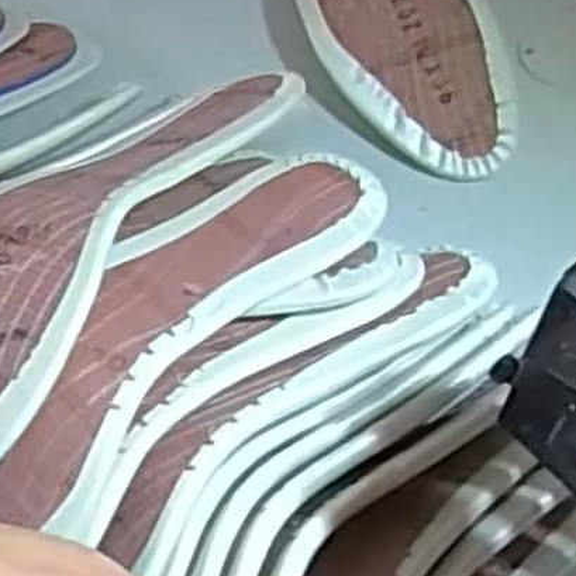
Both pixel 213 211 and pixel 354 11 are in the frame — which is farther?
pixel 354 11

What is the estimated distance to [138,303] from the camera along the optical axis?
1.131 ft

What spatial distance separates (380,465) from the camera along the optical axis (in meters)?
0.361

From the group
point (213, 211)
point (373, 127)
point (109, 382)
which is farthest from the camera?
point (373, 127)

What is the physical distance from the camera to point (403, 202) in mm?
464

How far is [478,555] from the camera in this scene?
360 mm

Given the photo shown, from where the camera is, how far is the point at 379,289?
37.0 cm

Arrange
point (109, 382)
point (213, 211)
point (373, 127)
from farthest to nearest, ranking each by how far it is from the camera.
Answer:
point (373, 127)
point (213, 211)
point (109, 382)

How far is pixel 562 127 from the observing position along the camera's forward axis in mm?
486

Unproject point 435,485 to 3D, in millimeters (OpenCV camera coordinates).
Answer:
(50, 67, 377)

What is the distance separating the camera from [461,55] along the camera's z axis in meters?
0.470

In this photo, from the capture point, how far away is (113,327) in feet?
1.098

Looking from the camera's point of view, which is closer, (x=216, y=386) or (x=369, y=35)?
(x=216, y=386)

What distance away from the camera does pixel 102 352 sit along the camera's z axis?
32.7cm

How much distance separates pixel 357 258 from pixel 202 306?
2.37 inches

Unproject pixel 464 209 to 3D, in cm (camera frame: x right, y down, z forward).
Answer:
(7.6, -3.4, 46.8)

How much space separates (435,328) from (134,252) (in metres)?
0.105

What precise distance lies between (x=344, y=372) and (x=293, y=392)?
0.019 metres

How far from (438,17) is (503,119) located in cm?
5.3

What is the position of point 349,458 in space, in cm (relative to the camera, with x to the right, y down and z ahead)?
(2.0, 5.6, 36.1)

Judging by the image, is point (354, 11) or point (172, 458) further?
point (354, 11)

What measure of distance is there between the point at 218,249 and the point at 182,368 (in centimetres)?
4.5

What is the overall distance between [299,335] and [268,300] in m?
0.016
